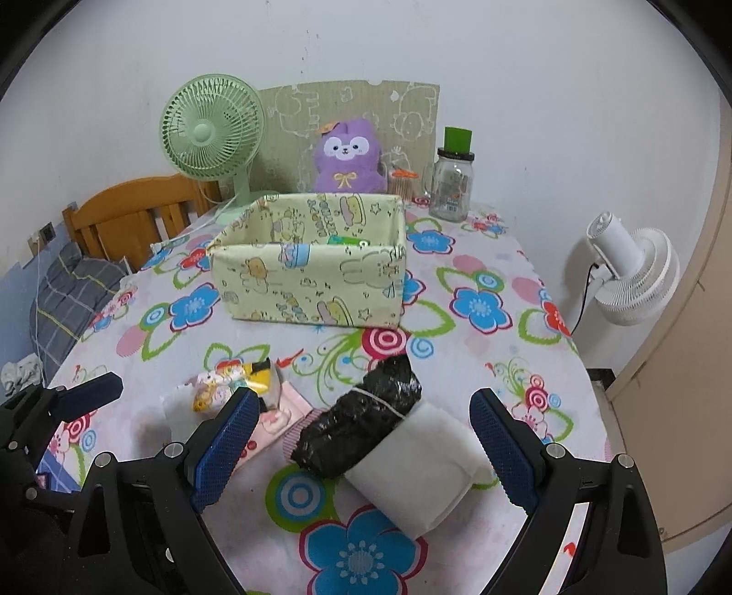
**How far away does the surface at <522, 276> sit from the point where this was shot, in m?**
0.385

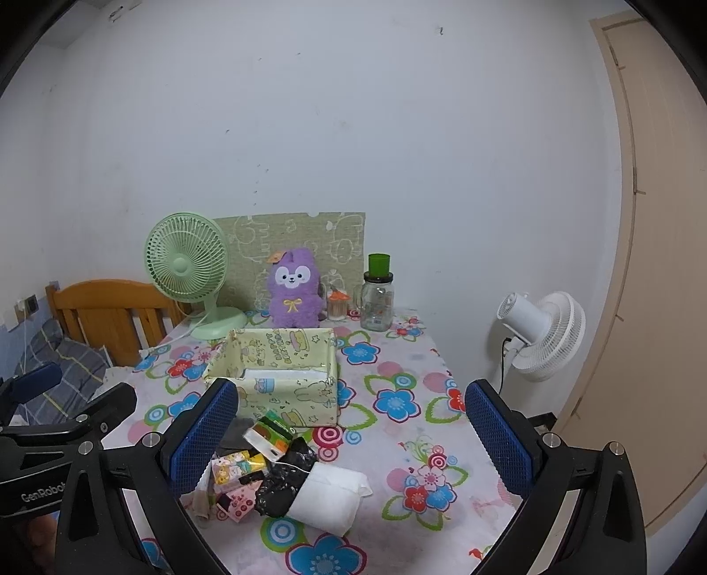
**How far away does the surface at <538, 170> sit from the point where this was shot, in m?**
0.652

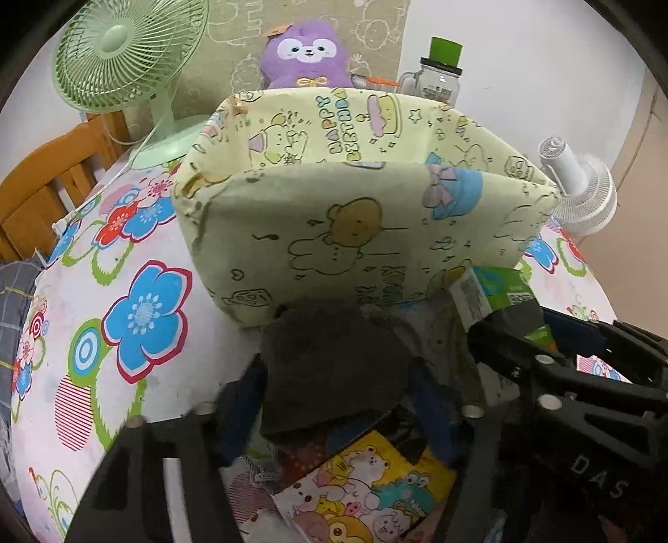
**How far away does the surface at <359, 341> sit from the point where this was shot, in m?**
0.112

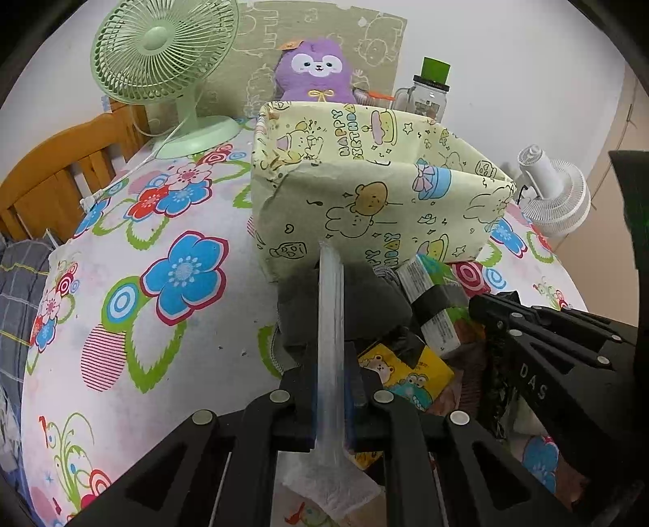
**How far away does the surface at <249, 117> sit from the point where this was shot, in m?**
0.445

